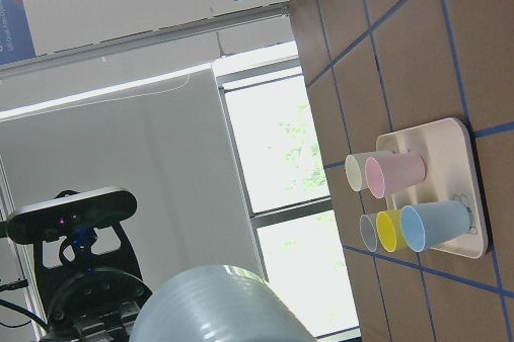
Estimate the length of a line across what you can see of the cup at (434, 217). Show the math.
Physical span ≈ 6.5 cm
Edges: (432, 202), (439, 243)
Span in pixels = √((439 − 432)² + (243 − 202)²) = 42 px
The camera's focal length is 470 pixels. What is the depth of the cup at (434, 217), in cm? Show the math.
Distance from the camera = focal length × physical span ÷ span in pixels = 470 × 6.5 ÷ 42 = 72.7 cm
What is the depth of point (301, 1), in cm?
123.1
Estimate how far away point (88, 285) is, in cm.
30.0
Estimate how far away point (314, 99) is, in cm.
132.5
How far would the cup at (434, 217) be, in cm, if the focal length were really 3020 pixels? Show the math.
Distance from the camera = focal length × physical span ÷ span in pixels = 3020 × 6.5 ÷ 42 = 467.4 cm
